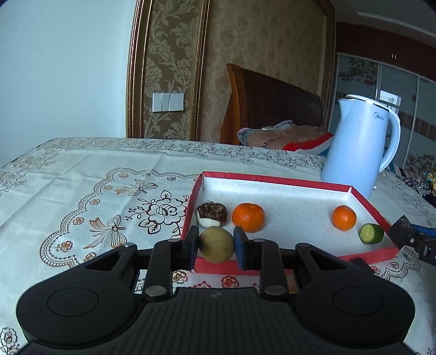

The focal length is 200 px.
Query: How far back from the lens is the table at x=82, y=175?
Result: 36.5cm
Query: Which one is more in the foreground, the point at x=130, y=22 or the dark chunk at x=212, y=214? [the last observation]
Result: the dark chunk at x=212, y=214
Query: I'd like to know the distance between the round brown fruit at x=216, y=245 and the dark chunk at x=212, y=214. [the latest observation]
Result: 13.0cm
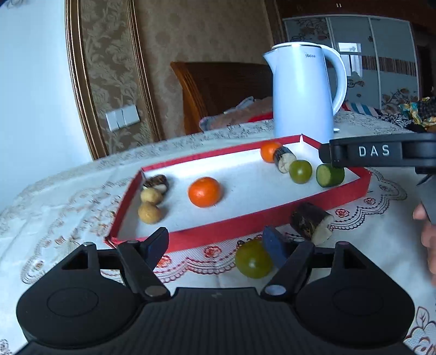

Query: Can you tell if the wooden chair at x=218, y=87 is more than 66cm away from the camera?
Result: yes
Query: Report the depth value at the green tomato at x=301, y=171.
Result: 26.7cm
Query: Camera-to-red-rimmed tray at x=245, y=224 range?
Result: 19.8cm
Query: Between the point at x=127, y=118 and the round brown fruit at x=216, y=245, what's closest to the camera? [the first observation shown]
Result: the round brown fruit at x=216, y=245
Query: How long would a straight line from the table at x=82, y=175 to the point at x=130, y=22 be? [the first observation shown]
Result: 72.2cm
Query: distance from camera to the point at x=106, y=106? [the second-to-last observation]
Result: 76.1cm
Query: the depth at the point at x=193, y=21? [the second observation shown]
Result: 119.2cm
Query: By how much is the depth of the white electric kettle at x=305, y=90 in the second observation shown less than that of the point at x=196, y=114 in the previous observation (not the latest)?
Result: 70.7cm
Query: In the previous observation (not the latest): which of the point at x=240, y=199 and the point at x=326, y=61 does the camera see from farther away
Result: the point at x=326, y=61
